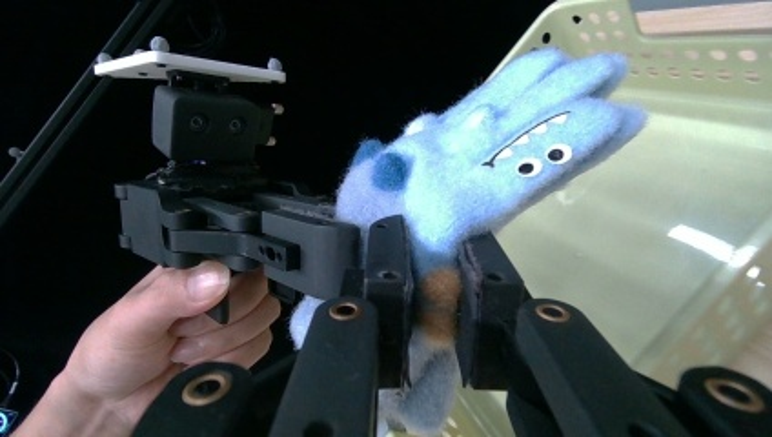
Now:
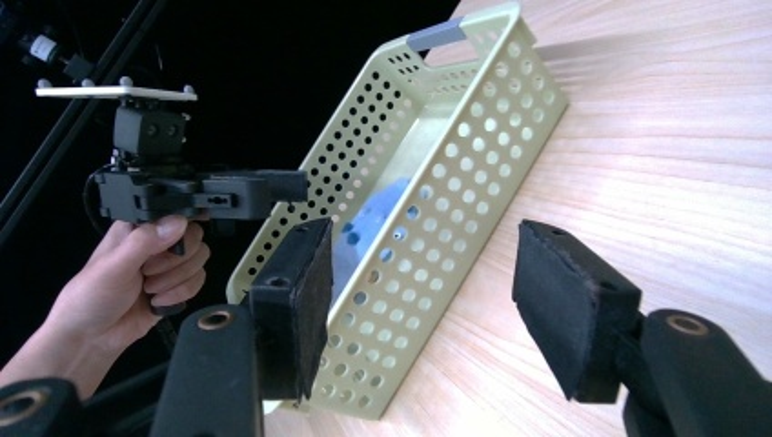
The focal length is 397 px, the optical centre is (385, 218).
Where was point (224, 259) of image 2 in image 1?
hidden
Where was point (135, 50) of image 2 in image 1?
out of view
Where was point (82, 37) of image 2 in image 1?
out of view
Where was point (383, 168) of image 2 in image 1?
hidden
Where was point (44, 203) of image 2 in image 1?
[87, 132]
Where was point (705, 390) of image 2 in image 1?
on the gripper
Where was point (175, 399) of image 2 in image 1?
on the gripper
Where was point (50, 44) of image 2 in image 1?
out of view
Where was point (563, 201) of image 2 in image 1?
out of view
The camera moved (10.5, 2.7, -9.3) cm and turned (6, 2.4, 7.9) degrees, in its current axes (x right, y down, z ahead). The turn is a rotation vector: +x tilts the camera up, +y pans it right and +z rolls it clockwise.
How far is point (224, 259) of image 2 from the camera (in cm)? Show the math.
Same point in image 1: hidden, so can't triangulate
Estimated depth ~ 93.1 cm
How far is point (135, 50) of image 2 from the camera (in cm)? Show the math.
Same point in image 1: out of view, so can't triangulate
Estimated depth ~ 78.9 cm
